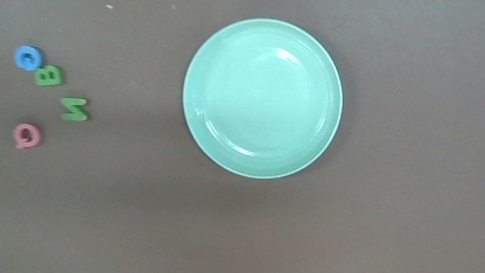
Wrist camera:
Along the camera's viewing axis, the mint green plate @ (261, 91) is 57.8 cm out.
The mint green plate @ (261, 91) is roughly 19.8 cm across.
